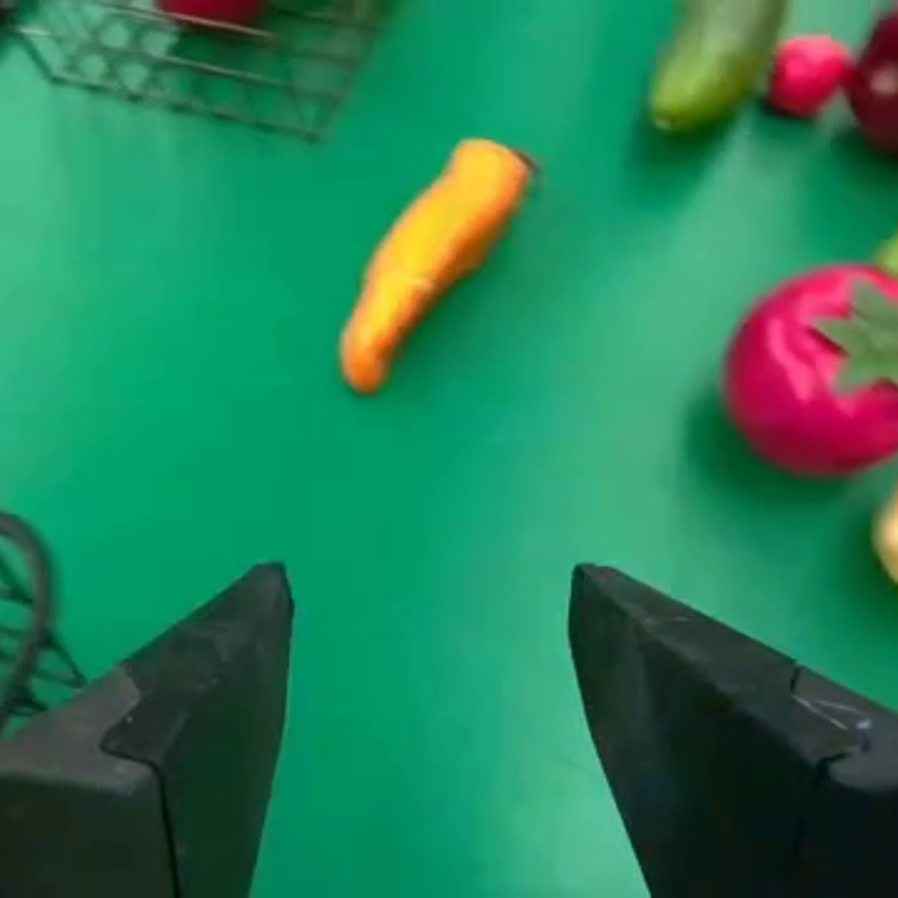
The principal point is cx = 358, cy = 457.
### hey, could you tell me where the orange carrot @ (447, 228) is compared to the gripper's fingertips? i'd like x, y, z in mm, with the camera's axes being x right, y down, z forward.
(26, -111, 215)

